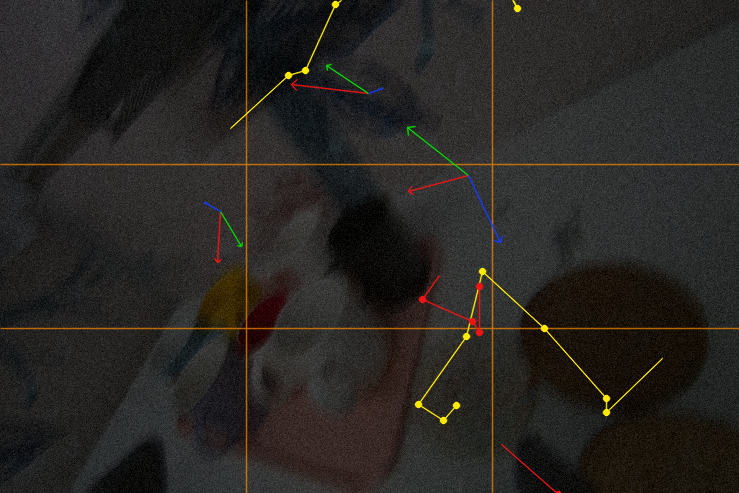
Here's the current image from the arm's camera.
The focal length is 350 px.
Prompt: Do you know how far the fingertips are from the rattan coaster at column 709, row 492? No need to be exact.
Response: approx 0.22 meters

